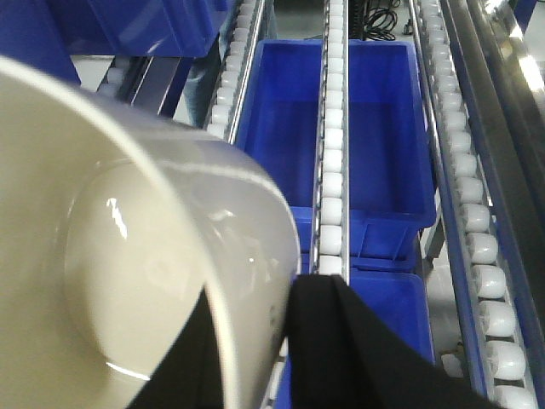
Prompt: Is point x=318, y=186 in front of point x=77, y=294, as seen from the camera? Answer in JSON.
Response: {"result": false}

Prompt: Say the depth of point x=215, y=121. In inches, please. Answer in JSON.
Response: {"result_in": 21.2}

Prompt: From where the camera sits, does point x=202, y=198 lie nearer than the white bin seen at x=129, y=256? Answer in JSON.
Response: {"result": true}

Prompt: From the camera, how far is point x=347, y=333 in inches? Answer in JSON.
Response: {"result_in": 3.4}

